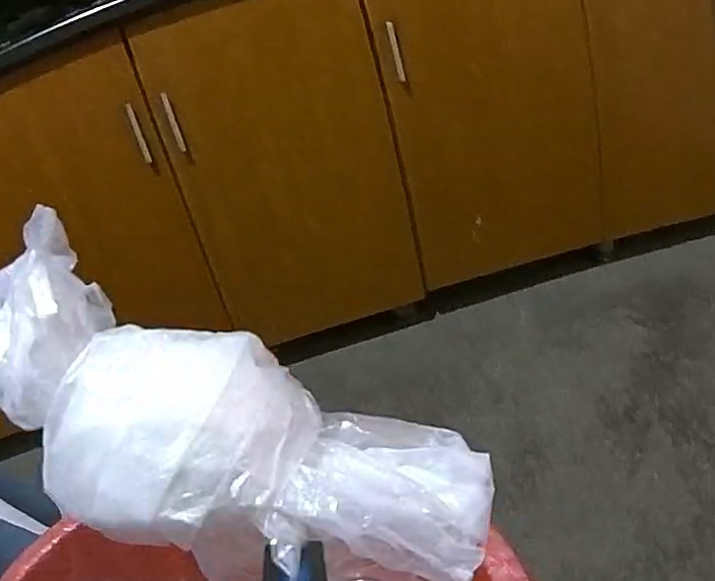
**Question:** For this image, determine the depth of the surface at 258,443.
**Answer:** 11cm

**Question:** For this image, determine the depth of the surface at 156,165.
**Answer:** 99cm

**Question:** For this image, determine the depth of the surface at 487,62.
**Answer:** 104cm

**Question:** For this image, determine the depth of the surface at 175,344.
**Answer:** 11cm

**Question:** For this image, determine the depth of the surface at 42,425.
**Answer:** 11cm

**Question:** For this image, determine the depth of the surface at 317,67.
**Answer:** 99cm

